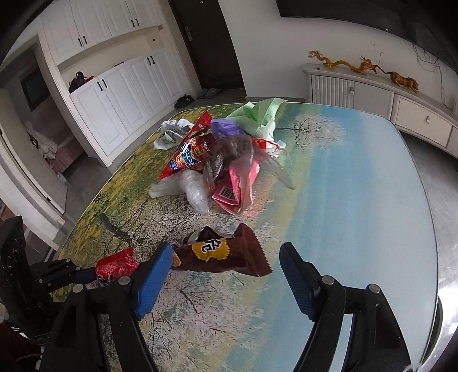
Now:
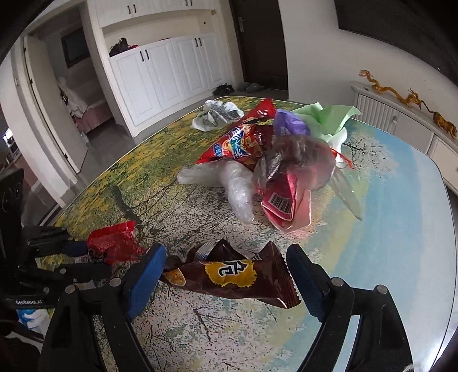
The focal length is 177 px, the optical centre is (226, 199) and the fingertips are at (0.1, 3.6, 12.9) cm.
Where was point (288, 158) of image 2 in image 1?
[227, 157]
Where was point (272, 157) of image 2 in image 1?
[215, 159]
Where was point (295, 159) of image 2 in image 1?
[233, 156]
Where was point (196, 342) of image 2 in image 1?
[187, 316]
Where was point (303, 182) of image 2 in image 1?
[242, 172]
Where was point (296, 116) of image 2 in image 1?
[228, 120]
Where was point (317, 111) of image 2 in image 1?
[250, 109]
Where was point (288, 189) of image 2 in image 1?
[232, 181]
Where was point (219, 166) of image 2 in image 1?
[178, 177]
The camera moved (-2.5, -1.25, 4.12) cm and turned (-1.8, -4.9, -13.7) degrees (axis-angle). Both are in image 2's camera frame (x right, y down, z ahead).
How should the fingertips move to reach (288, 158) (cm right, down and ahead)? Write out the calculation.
Same point in image 1: (227, 157)
Lens distortion: too large to triangulate
Estimated depth ≈ 14.2 cm
Right of the camera ≈ 5.3 cm
Down from the camera ≈ -3.5 cm
Offset = (right, down, depth) - fingertips = (5.3, -3.5, 14.2) - (0.1, 3.6, 12.9) = (5.2, -7.1, 1.3) cm
Is that point where the fingertips would close? no
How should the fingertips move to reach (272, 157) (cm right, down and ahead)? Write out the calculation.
Same point in image 1: (215, 159)
Lens distortion: too large to triangulate
Estimated depth ≈ 14.7 cm
Right of the camera ≈ 4.1 cm
Down from the camera ≈ -3.7 cm
Offset = (right, down, depth) - fingertips = (4.1, -3.7, 14.7) - (0.1, 3.6, 12.9) = (4.0, -7.3, 1.8) cm
Is that point where the fingertips would close? no
